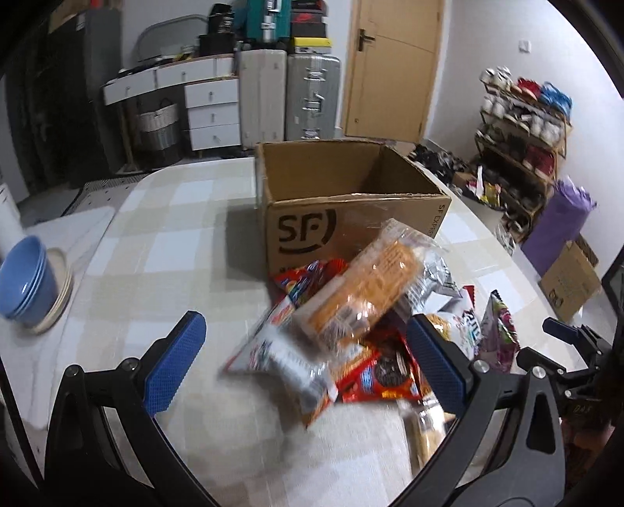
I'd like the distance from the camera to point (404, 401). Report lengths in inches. 6.4 in
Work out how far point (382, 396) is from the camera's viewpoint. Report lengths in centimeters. 16.2 cm
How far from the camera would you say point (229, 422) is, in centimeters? 14.3 cm
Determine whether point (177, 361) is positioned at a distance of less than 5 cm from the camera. No
